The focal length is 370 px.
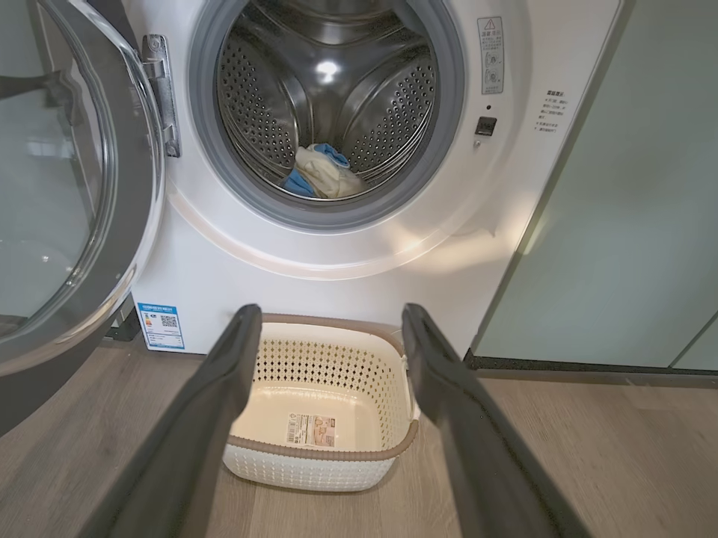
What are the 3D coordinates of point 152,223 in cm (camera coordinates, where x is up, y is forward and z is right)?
(4.2, 32.6, -19.2)

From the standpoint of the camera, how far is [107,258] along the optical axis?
0.339 metres

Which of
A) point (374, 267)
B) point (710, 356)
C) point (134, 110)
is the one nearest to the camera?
point (134, 110)

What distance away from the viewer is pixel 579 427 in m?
0.699

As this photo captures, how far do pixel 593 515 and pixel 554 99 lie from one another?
60.3cm

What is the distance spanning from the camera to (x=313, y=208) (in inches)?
21.06

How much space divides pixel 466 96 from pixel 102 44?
36.8 centimetres

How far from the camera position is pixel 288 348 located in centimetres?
63.8

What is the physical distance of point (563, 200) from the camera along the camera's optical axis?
0.504 metres

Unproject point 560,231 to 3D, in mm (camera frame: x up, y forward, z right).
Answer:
(53, 534, 285)

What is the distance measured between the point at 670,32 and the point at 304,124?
0.577 metres

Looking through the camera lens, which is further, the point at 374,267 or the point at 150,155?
the point at 374,267

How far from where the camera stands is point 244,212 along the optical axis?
20.21 inches

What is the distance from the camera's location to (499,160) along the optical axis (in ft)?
1.556

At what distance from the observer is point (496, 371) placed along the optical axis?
2.514 ft

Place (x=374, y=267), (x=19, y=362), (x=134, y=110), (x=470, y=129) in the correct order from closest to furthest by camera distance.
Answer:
(x=19, y=362) < (x=134, y=110) < (x=470, y=129) < (x=374, y=267)

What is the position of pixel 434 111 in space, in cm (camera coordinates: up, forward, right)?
(19.5, 45.5, 9.3)

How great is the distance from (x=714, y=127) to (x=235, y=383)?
0.631 meters

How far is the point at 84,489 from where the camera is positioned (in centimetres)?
49.3

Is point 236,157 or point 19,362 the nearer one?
point 19,362

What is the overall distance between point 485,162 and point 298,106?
0.422 metres

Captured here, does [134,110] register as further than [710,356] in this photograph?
No

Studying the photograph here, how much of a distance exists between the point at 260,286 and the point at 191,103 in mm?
282
